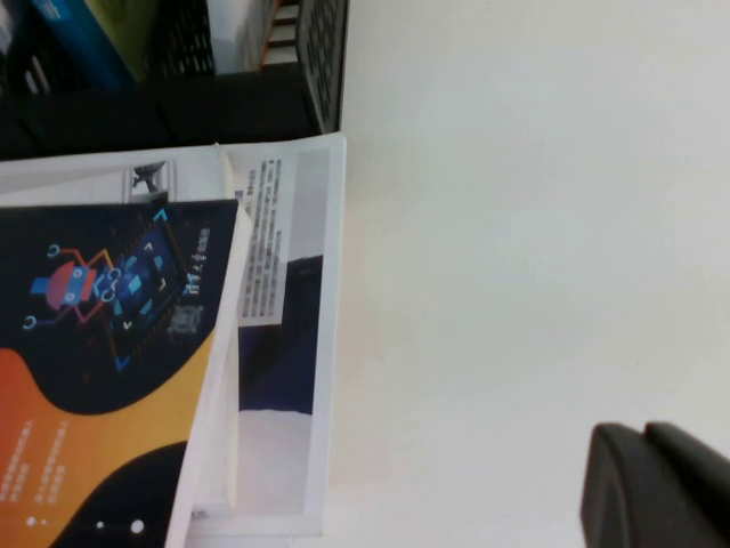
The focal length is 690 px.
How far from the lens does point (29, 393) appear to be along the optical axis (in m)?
0.29

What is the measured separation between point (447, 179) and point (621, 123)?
4.18 inches

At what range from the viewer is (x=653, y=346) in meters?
0.34

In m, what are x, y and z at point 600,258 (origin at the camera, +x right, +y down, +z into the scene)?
(0.124, -0.016, 0.364)

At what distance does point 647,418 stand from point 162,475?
213mm

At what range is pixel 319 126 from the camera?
0.38m

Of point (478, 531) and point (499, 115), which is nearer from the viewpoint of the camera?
point (478, 531)

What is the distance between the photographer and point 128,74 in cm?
43.4

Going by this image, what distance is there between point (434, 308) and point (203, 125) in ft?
0.52

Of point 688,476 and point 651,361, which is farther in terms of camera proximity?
point 651,361

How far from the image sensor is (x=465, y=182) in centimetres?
40.2

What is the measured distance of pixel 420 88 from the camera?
445 millimetres

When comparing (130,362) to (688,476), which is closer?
(688,476)

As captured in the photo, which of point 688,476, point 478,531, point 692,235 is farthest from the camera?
point 692,235

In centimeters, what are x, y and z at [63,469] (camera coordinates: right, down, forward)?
(-11.5, 7.0, 26.8)

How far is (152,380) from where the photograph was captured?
0.28m

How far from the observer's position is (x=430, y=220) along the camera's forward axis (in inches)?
15.41

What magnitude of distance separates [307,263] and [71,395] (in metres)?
0.12

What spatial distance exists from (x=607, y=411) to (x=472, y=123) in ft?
0.63

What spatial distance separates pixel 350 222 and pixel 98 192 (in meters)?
0.14

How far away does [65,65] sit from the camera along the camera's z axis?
0.41 meters

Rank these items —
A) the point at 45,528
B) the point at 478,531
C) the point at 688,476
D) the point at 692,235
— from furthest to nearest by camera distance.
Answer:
the point at 692,235, the point at 478,531, the point at 45,528, the point at 688,476

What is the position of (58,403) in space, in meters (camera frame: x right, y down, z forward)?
(-0.124, 0.047, 0.284)
